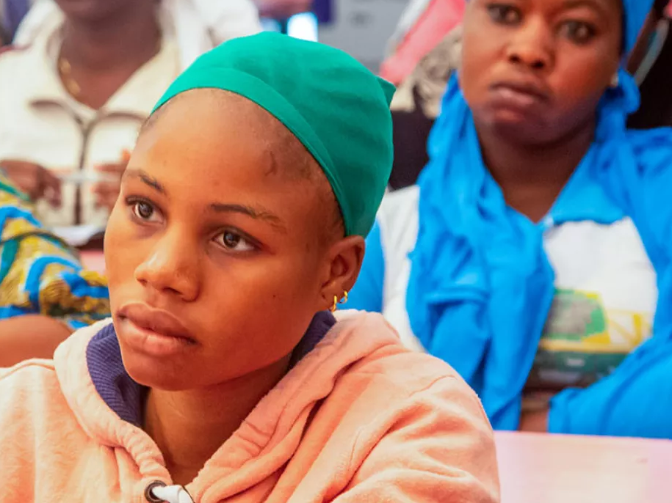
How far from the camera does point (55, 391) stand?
1.23m

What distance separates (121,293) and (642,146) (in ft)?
4.85

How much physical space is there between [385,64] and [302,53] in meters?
2.67

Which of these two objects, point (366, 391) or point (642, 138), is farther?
point (642, 138)

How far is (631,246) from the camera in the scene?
232cm

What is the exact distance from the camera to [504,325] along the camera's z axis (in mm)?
2262

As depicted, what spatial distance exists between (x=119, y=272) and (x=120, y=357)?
0.13m

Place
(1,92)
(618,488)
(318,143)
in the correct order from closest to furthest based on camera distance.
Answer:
(318,143) → (618,488) → (1,92)

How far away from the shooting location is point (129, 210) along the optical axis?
44.7 inches

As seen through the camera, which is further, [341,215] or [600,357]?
[600,357]

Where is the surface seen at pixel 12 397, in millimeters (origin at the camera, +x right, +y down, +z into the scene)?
(-268, 121, 1229)

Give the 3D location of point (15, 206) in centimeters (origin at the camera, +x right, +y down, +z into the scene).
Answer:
(-46, -7, 214)

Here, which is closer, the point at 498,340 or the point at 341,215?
the point at 341,215

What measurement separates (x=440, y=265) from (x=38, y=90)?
155cm

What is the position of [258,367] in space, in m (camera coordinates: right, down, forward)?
(-0.06, 0.09, 1.17)

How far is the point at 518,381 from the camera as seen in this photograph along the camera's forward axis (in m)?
2.25

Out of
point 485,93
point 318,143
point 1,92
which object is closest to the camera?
point 318,143

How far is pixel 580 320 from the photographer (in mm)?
2299

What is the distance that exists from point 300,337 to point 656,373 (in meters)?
1.11

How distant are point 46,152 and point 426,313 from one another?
149 centimetres

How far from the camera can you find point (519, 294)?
2266 mm

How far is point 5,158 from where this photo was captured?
3516 mm

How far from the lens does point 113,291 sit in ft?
3.72
